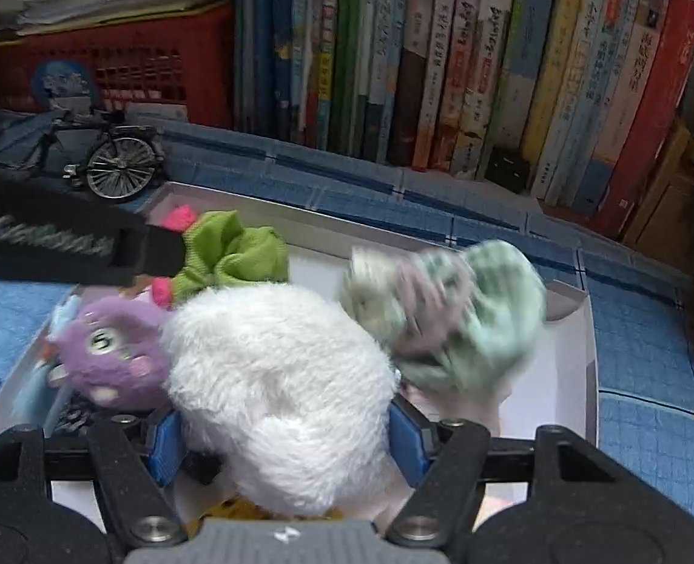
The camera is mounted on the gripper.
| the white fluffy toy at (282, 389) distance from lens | 11.7 cm |
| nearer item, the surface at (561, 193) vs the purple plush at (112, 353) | the purple plush at (112, 353) |
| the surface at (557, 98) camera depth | 33.1 cm |
